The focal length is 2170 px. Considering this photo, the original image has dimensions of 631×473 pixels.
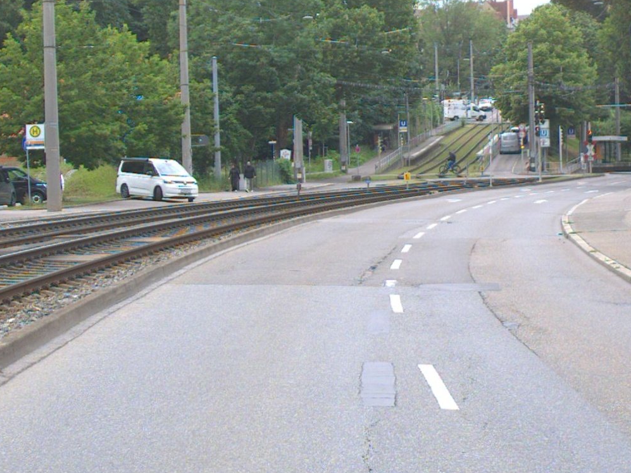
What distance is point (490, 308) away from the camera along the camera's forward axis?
953 inches

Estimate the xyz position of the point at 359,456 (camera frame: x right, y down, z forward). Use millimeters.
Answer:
(234, 1153, 11432)

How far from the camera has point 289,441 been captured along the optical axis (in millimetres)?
11810

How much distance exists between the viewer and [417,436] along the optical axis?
1216 centimetres

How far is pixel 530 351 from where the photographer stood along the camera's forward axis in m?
18.4

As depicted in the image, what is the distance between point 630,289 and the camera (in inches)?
1085

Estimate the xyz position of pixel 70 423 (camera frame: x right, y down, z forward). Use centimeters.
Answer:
(-141, 107, 1248)

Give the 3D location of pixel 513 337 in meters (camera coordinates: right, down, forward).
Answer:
(1.82, 0.92, 20.00)

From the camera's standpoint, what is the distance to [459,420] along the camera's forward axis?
513 inches

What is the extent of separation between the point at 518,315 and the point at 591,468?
38.9 feet

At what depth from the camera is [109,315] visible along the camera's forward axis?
21.2 m

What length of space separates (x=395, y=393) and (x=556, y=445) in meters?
2.73

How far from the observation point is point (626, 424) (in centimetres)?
1293

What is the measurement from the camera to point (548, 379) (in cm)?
1589
